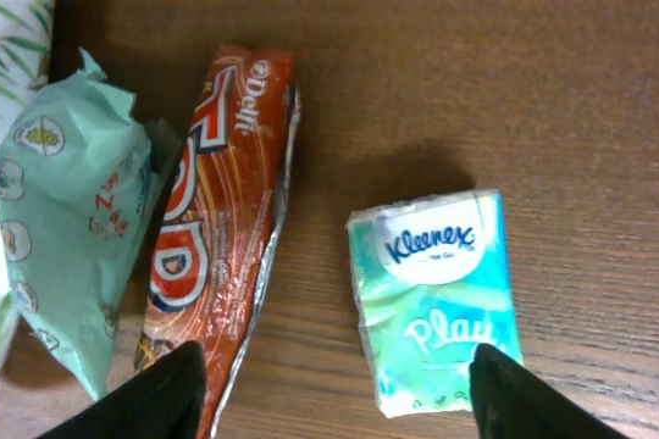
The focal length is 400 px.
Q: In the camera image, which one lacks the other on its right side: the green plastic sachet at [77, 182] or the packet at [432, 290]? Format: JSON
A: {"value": "the packet"}
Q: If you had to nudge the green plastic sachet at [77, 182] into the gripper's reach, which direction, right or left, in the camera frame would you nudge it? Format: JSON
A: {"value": "right"}
